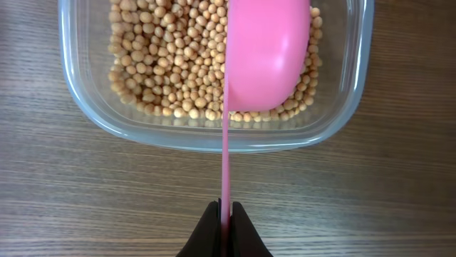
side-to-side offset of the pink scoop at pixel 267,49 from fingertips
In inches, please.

Just about 0.7 inches right.

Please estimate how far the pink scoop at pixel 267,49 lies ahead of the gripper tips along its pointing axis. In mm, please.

About 25 millimeters.

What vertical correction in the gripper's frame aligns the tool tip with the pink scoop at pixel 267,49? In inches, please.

Go 2.4 inches up.

